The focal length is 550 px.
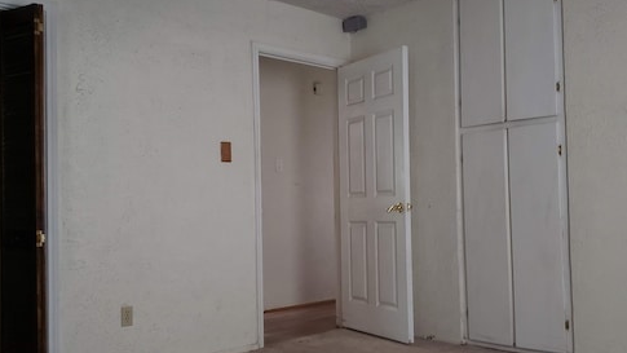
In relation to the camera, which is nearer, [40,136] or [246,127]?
[40,136]

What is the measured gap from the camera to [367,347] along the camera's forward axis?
3728 millimetres

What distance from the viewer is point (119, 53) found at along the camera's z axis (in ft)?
11.0

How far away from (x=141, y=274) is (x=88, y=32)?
1.43m

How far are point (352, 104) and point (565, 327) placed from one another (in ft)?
7.17

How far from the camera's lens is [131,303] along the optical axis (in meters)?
3.29

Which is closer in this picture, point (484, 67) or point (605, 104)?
point (605, 104)

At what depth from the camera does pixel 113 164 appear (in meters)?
3.28

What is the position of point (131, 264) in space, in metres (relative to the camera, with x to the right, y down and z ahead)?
(-1.06, 0.52, 3.30)

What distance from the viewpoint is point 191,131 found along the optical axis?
142 inches

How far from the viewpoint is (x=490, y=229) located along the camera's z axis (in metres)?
3.58

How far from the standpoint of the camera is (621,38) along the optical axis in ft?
9.91

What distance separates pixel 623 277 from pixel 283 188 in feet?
10.4

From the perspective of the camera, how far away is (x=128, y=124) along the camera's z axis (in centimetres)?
335

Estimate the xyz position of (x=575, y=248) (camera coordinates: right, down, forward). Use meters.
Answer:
(1.55, 0.43, 3.17)

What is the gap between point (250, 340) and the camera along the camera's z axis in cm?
378

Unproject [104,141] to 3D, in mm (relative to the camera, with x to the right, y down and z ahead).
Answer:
(-1198, -199, 3256)

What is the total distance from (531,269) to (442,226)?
72 cm

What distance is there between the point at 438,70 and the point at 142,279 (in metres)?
2.42

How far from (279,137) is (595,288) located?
124 inches

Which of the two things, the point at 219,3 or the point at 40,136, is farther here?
the point at 219,3
